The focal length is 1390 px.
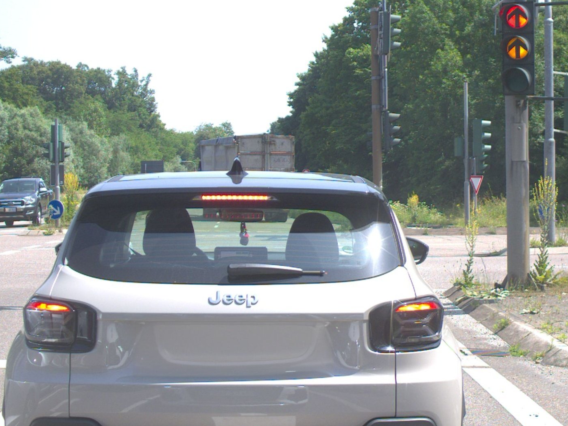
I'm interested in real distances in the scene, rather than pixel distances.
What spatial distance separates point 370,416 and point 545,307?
10207 millimetres

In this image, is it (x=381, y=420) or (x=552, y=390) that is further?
(x=552, y=390)

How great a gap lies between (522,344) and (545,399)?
3240 mm

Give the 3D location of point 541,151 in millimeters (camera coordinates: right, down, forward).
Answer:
(12141, -2878, 65522)

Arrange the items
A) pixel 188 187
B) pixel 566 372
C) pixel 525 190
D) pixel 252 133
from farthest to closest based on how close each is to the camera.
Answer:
pixel 525 190
pixel 252 133
pixel 566 372
pixel 188 187

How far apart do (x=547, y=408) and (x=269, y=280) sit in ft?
9.41

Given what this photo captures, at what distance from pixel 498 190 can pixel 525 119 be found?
393cm

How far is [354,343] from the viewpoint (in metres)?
4.93

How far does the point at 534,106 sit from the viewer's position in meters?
63.8

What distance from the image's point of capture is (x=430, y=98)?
2679 inches

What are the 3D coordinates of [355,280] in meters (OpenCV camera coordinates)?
(0.25, 0.24, 4.96)

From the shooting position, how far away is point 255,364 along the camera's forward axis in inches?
195

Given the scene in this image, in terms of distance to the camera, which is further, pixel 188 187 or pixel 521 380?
pixel 521 380

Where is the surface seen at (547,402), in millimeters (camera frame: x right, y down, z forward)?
(1845, 1315, 9742)

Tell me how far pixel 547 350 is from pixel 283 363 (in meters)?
7.42

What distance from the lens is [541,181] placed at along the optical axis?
65574 millimetres

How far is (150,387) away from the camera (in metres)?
4.93

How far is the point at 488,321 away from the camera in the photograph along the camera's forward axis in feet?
49.4

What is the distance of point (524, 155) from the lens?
64058mm

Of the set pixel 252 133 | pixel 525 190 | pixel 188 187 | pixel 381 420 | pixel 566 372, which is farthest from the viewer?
pixel 525 190

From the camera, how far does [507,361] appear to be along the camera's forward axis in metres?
11.8

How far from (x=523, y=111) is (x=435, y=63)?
273 inches

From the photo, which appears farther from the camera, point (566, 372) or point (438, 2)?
point (438, 2)
